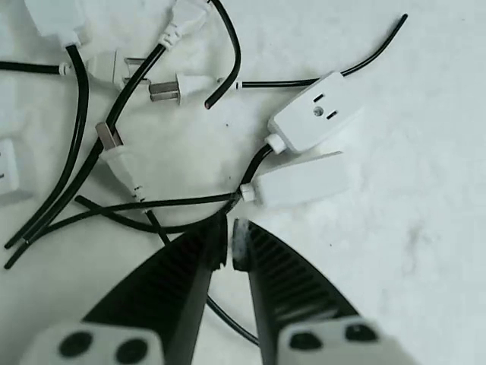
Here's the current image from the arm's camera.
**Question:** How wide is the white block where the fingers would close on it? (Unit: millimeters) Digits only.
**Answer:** 23

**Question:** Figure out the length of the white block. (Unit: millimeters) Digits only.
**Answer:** 60

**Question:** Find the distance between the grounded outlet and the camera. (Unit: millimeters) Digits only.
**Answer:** 196

